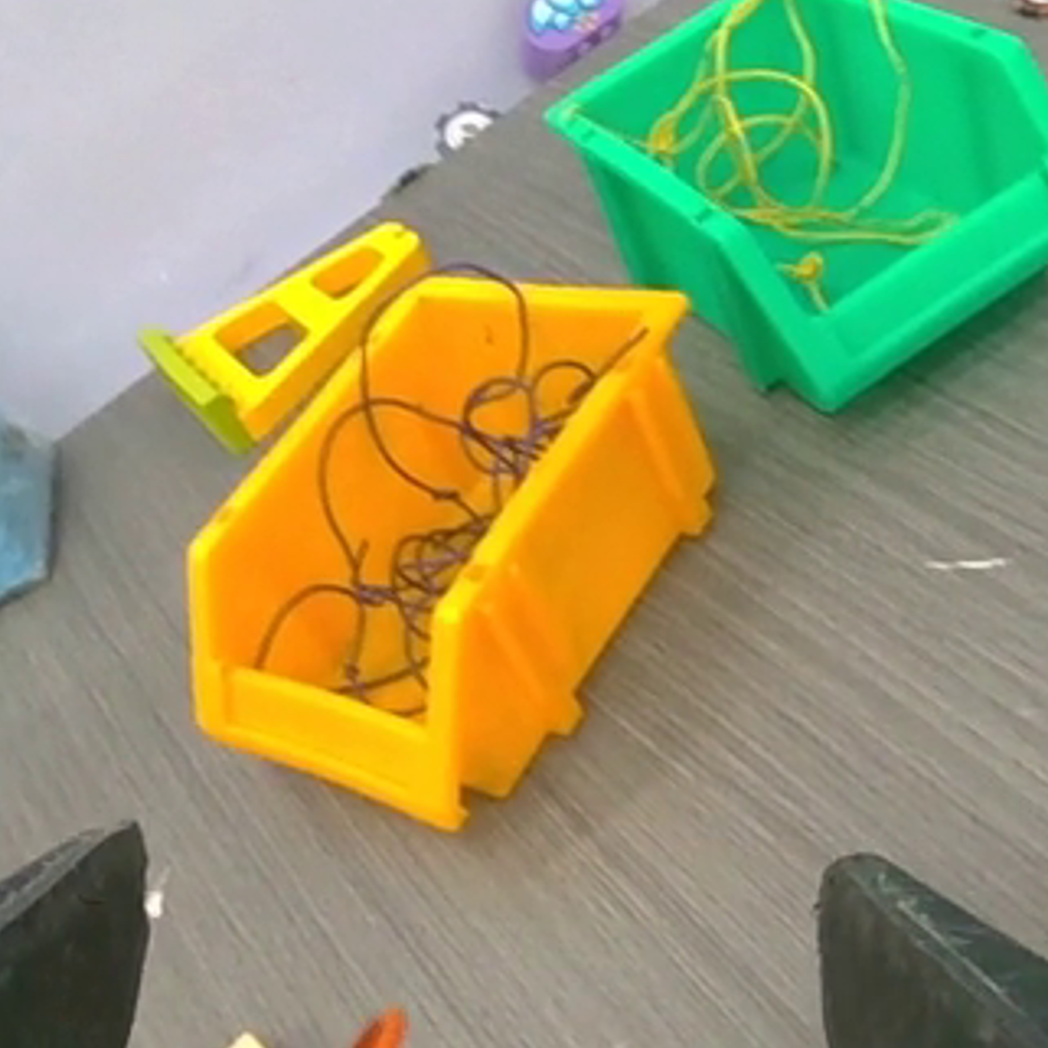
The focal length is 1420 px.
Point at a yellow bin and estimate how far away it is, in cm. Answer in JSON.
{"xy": [471, 644], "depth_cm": 40.6}
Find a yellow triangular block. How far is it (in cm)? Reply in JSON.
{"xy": [318, 301], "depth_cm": 67.2}
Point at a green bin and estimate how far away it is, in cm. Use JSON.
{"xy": [1000, 171], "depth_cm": 49.7}
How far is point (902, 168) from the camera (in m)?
0.535
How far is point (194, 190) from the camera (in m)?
0.759
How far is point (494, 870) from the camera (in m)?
0.442
